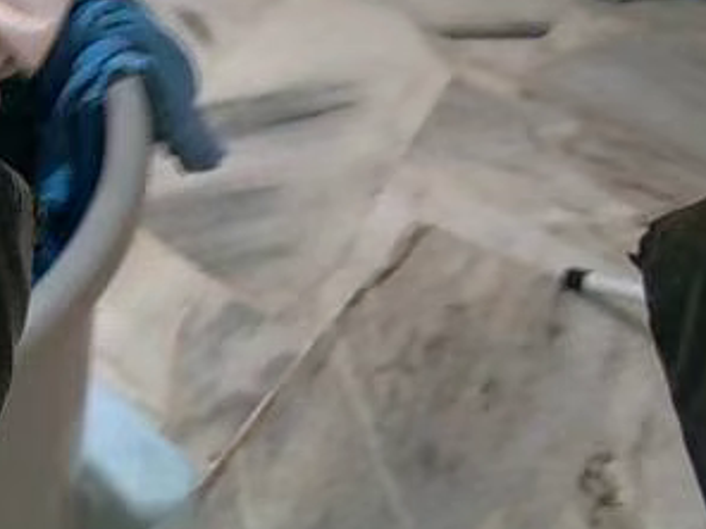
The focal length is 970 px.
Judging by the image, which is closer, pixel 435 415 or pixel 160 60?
pixel 160 60

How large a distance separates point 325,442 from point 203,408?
0.128m

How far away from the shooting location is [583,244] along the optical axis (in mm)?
1297

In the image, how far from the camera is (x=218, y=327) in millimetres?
1081

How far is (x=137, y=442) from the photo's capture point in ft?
2.069

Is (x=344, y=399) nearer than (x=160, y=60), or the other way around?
(x=160, y=60)

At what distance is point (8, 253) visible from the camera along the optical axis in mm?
94

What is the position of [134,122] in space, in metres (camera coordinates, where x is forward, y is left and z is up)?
(0.374, 0.084, 0.054)

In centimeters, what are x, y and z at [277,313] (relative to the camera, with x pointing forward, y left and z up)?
(111.2, 8.6, -5.6)

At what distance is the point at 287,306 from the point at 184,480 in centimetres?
51.1

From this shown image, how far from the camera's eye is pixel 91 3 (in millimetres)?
397

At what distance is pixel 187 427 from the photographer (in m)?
0.983

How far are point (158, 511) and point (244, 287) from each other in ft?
1.776

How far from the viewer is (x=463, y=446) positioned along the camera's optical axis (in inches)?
40.70

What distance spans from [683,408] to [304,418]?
93.9 centimetres

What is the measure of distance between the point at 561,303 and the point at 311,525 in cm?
44.8

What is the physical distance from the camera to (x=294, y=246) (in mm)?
1192

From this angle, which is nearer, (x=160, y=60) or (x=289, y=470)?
(x=160, y=60)

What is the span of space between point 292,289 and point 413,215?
21.8 centimetres

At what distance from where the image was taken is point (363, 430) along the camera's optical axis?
1.023 m

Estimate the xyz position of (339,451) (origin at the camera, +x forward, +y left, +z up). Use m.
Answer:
(1.001, 0.015, -0.189)
